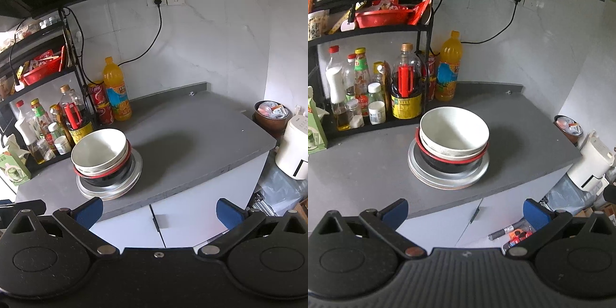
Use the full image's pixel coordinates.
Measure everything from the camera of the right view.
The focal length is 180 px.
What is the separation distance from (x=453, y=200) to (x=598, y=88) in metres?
1.245

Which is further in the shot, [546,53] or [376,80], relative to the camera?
[546,53]

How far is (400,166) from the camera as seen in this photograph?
0.450 meters

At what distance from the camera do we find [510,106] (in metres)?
0.797

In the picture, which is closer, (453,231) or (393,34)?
(393,34)

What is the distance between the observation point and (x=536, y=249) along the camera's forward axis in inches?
2.34

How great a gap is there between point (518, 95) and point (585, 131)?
0.661 meters

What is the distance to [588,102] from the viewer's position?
1.012 m

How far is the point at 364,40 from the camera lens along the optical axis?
1.477ft

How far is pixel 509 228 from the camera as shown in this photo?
42.88 inches

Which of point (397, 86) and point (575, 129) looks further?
point (575, 129)

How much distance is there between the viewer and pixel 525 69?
0.844m

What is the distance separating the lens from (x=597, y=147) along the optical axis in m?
0.735

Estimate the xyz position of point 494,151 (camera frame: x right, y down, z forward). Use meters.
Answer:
(0.104, -0.008, 0.554)

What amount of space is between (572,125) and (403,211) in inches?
48.32

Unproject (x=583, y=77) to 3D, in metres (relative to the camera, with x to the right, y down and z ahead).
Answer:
(0.897, -0.579, 0.999)

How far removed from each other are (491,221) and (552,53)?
975mm

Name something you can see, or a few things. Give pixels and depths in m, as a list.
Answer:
- orange drink bottle (448,69): 0.603 m
- black rack (426,71): 0.474 m
- plates (449,180): 0.392 m
- counter (361,166): 0.425 m
- white bowl (454,130): 0.454 m
